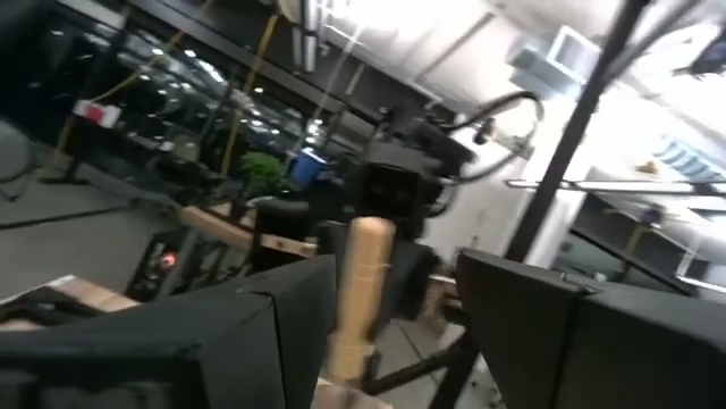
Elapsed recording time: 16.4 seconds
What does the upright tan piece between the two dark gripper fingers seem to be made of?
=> It seems to be made of wood.
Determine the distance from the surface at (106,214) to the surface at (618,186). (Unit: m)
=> about 4.59 m
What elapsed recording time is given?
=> 16.4 seconds
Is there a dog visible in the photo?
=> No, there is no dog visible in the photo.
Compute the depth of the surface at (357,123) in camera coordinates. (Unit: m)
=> about 5.12 m
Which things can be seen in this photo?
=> The view includes dark gripper fingers, an upright tan piece, black robotic equipment, a dark pole, a green plant-like object, a blue object, yellow cables, large dark windows and ceiling lights.
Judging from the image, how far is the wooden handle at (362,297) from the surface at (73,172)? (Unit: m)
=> about 4.82 m
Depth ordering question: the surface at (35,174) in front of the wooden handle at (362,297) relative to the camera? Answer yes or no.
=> no
